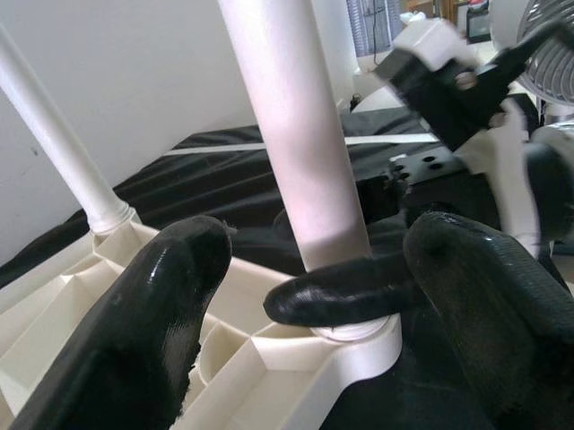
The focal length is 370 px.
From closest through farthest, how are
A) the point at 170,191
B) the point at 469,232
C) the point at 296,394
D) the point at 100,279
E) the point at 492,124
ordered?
the point at 469,232
the point at 492,124
the point at 296,394
the point at 100,279
the point at 170,191

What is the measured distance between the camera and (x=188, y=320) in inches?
2.85

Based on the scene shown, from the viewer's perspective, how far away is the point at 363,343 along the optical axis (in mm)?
202

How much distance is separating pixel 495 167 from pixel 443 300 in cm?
8.7

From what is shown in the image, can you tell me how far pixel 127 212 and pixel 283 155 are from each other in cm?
33.1

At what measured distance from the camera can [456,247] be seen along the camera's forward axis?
0.255 feet

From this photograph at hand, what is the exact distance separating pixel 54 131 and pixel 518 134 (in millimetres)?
405

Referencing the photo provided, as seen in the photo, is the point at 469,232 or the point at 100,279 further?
the point at 100,279

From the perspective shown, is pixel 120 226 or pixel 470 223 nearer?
pixel 470 223

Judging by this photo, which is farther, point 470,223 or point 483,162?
point 483,162

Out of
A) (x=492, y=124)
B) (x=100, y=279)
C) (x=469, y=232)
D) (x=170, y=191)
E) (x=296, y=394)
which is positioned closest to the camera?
(x=469, y=232)

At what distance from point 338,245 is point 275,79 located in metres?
0.08

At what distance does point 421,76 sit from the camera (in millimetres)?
134

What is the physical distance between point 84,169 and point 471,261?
415 millimetres

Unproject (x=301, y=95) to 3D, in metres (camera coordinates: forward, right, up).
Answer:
(0.148, 0.005, 0.050)

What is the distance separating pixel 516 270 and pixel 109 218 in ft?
1.41

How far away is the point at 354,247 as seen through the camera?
0.18 metres

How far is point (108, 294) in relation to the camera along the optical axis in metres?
0.07

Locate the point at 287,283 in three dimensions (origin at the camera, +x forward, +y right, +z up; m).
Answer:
(0.160, -0.001, -0.029)

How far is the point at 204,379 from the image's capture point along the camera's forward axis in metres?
0.22

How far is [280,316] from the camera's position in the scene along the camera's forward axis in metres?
0.16

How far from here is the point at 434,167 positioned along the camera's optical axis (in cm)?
16.5

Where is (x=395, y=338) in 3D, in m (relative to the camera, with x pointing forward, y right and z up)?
(0.215, 0.063, -0.072)
